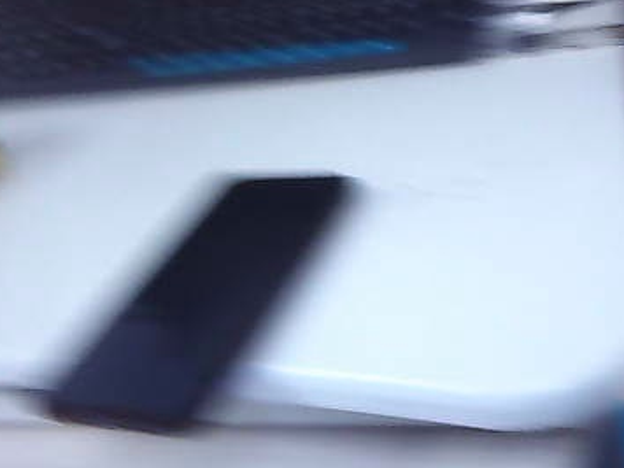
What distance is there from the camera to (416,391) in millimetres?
259

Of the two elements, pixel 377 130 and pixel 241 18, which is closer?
pixel 377 130

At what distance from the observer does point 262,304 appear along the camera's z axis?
30.6 centimetres

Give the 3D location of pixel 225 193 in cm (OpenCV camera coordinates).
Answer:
(-4.2, -1.9, 39.5)

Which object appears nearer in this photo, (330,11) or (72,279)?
(72,279)

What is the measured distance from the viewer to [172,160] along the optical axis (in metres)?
0.469

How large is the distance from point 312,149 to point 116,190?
11.1cm

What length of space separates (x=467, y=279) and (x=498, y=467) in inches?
2.83

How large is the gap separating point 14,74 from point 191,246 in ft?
1.004

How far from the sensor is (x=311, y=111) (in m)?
0.476

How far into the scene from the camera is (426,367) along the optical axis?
10.46 inches

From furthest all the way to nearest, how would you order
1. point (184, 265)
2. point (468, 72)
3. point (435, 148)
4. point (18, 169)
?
point (18, 169), point (468, 72), point (435, 148), point (184, 265)

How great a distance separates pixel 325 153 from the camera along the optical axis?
0.425 meters

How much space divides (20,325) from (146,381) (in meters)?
0.103

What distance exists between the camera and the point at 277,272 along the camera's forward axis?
1.061ft

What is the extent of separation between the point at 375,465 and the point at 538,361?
8.8 cm

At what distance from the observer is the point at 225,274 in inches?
13.11

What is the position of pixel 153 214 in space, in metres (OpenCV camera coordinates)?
(-0.080, -0.009, 0.417)

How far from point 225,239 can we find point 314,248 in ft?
0.141

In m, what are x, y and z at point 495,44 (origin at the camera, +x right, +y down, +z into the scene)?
(0.109, -0.113, 0.475)

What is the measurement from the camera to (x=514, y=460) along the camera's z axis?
291 mm

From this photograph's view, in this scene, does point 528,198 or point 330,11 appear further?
point 330,11

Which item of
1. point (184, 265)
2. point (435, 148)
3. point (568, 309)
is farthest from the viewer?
point (435, 148)
